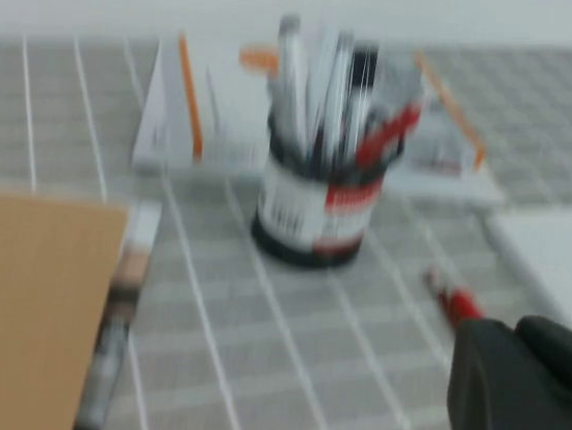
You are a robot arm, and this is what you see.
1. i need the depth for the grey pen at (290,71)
about 387 millimeters
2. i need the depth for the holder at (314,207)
about 392 millimeters
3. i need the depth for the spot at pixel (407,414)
about 357 millimeters
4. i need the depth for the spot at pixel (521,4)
about 753 millimeters
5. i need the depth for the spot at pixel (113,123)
about 523 millimeters
